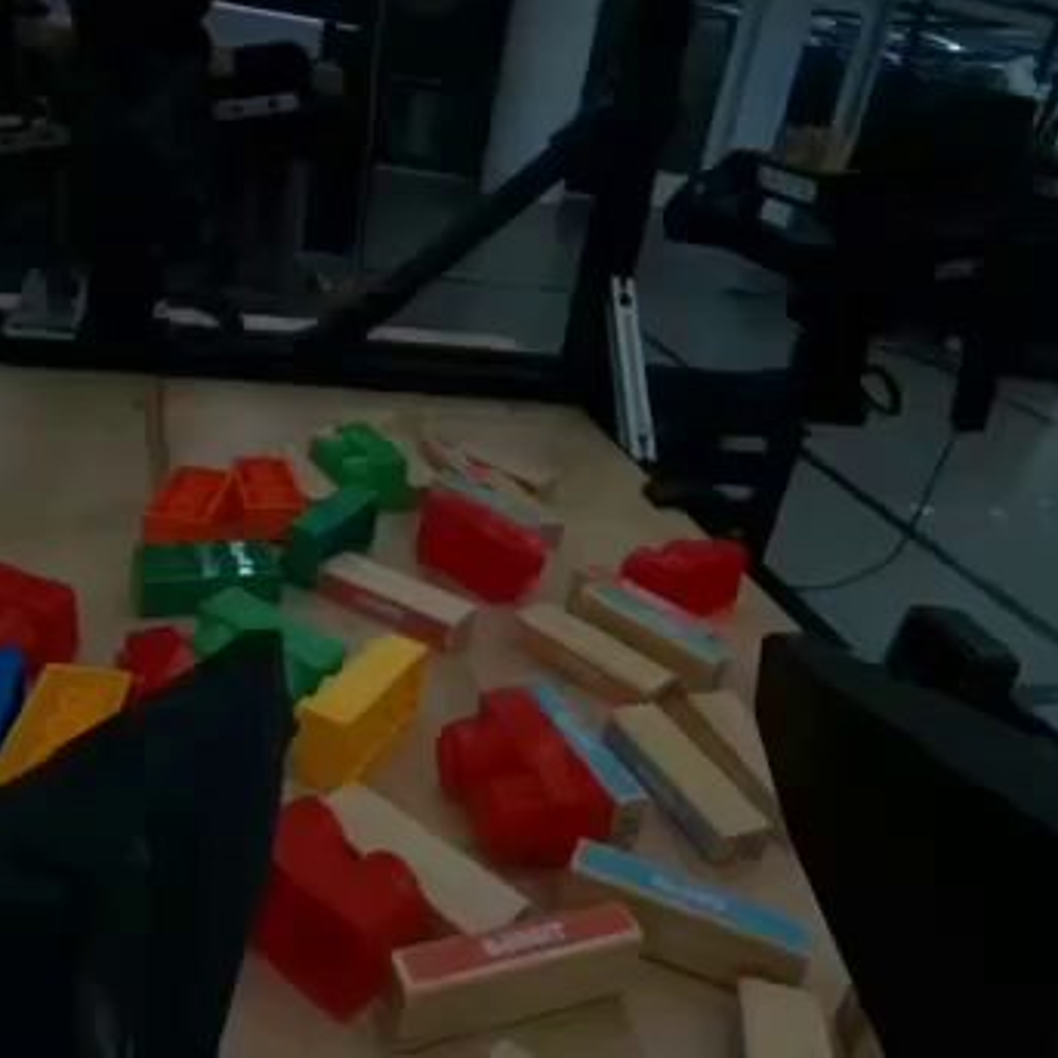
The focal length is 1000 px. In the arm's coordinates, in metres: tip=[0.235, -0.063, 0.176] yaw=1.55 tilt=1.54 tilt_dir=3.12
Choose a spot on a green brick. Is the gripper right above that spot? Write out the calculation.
Green brick: at (334, 529)
Going straight down, the gripper lands: below the image
Error right in the image: about -0.048 m
Error up in the image: about 0.367 m
Image right, in the arm's axes = (cos(yaw), sin(yaw)) = (cos(1.55), sin(1.55)) = (0.021, 1.000)
Image up, in the arm's axes = (-sin(yaw), cos(yaw)) = (-1.000, 0.021)
Move = error right * image right + error up * image up = -0.048 * (0.021, 1.000) + 0.367 * (-1.000, 0.021) = (-0.368, -0.040) m
Target = tip + move = (0.235, -0.063) + (-0.368, -0.040) = (-0.133, -0.103) m
Length of the move = sqrt((-0.368)^2 + (-0.040)^2) = 0.370 m
Lined up (within 0.02 m)? 0.370 >= 0.02, so no
